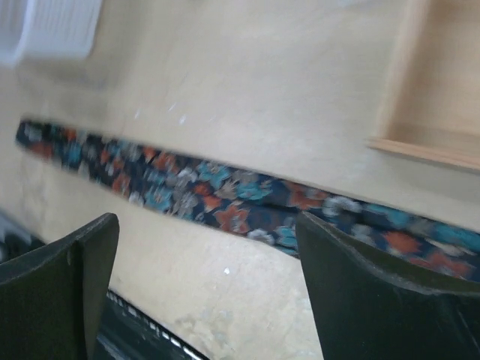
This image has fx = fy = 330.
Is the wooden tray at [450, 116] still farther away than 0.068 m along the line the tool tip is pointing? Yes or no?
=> yes
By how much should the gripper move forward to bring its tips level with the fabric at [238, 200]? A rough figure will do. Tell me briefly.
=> Along the tool axis, the fabric at [238, 200] sits beyond the tool tip by 0.10 m.
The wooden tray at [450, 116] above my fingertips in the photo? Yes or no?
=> Yes.
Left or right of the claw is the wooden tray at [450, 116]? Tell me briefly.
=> The lateral correction needed for the wooden tray at [450, 116] is to the right.
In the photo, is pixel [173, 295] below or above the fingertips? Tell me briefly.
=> In the photo, pixel [173, 295] is below the fingertips.
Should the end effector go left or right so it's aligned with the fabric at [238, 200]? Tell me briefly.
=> With the gripper as reference, the fabric at [238, 200] sits to the right.
